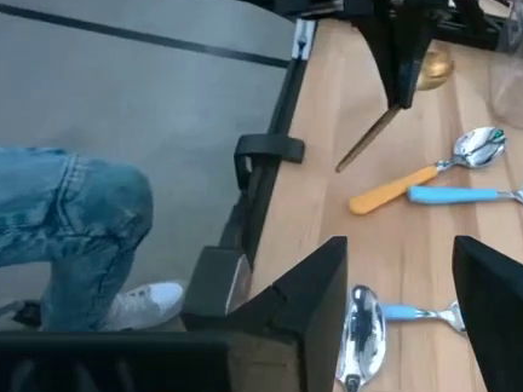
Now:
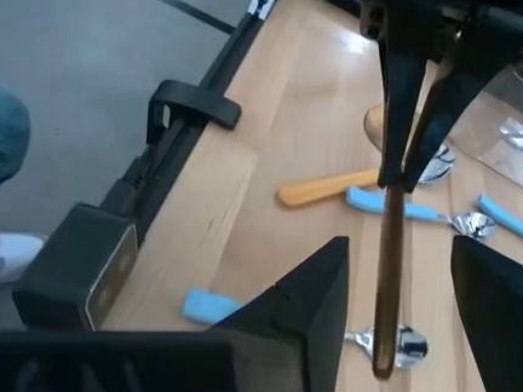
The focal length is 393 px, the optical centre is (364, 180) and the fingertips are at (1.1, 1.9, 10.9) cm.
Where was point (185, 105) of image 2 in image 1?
[260, 152]
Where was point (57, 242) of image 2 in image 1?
[201, 276]
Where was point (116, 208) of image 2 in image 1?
[230, 245]
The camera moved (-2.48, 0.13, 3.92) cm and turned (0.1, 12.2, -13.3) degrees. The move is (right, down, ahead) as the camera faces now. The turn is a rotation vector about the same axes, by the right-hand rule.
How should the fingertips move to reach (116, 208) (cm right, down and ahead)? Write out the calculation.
In image 1: (230, 245)
Lens distortion: small
Without the rotation = (230, 245) rotated by (-0.1, -12.2, 13.3) degrees = (115, 206)
Parallax in y = 206 − 208 = -2 px, too small to triangulate
Depth by eye ≈ 19.4 cm
Right of the camera ≈ -12.4 cm
Down from the camera ≈ 1.4 cm
From the fingertips = (right, down, depth) − fingertips = (-12.4, 1.4, 19.4) − (1.1, 1.9, 10.9) = (-13.5, -0.5, 8.5) cm
Would closing now pinch that exact spot? no
